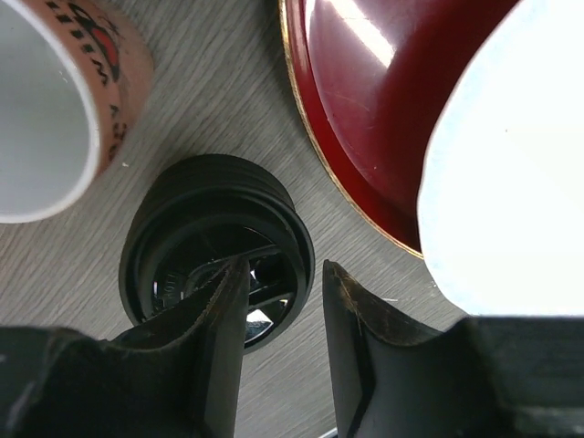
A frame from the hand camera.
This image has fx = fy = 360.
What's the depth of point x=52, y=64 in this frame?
15.7cm
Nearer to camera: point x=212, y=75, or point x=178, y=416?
point x=178, y=416
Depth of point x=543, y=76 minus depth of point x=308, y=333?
-11.9cm
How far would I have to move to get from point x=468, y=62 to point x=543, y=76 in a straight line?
3.2cm
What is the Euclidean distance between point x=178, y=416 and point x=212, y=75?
15.0cm
